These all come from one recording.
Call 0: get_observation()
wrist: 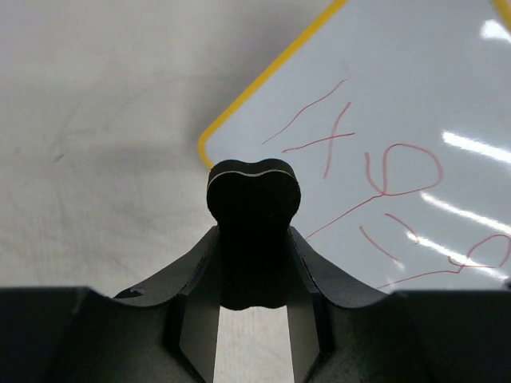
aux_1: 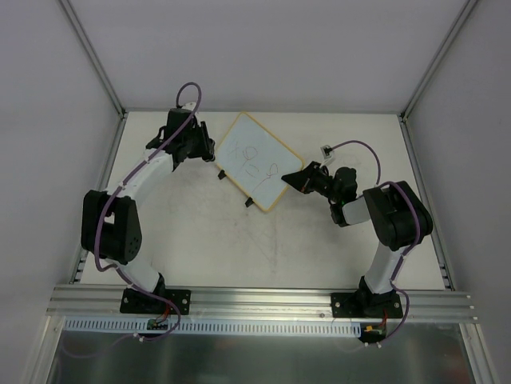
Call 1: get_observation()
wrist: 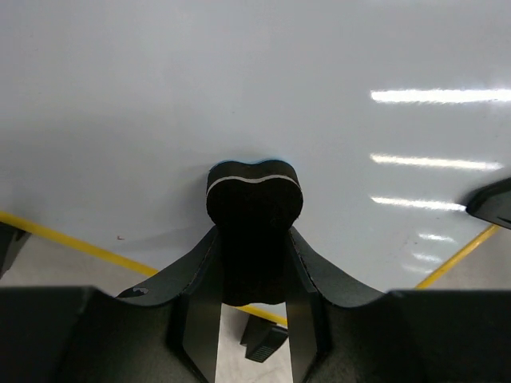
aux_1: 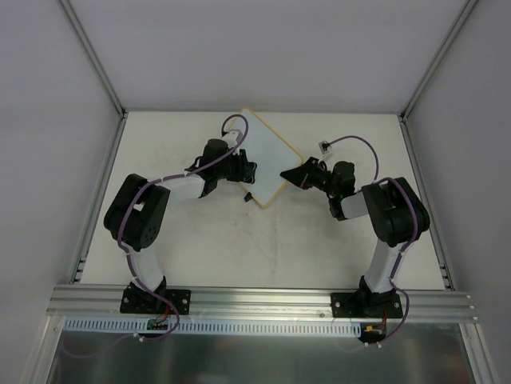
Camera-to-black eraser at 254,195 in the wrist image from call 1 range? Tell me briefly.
0.130 m.

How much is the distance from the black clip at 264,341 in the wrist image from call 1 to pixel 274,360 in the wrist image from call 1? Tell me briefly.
About 0.039 m apart.

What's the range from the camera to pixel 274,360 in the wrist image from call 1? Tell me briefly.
I'd estimate 0.218 m.

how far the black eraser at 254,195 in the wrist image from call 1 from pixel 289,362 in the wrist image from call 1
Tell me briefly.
Straight line: 0.154 m.

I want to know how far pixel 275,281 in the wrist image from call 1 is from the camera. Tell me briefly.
I'd estimate 0.146 m.

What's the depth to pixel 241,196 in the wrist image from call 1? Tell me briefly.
I'd estimate 0.129 m.

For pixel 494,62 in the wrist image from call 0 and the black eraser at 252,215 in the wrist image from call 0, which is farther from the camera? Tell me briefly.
I think pixel 494,62 in the wrist image from call 0.

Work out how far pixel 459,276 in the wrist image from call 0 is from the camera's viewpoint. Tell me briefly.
I'd estimate 0.268 m.

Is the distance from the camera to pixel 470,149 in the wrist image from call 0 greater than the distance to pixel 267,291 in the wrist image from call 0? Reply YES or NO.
YES

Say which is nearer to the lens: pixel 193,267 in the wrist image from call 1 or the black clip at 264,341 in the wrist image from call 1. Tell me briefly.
I'd say pixel 193,267 in the wrist image from call 1.

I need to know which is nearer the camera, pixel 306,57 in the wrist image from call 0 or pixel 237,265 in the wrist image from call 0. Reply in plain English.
Pixel 237,265 in the wrist image from call 0, by the look of it.

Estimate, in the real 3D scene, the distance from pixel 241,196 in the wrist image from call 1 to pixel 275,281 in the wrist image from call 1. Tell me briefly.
Roughly 0.045 m in a straight line.

